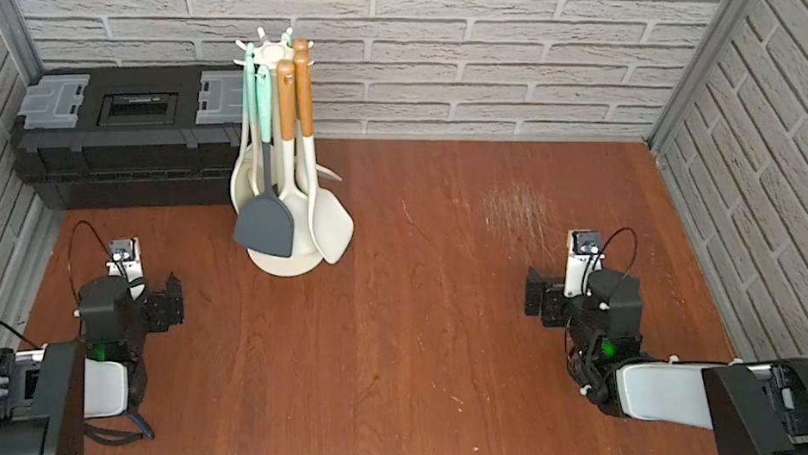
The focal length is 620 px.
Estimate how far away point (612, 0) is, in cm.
104.4
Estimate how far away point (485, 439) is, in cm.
87.0
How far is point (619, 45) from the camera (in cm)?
110.8
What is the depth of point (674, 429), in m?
0.880
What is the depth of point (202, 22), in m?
1.075
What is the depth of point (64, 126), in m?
0.998
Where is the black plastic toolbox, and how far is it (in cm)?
(83, 138), 98.5 cm
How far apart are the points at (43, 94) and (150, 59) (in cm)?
19.0
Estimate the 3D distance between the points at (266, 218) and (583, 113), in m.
0.703
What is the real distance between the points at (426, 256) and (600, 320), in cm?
35.9
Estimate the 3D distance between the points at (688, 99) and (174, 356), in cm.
101.5
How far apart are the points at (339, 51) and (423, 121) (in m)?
0.235
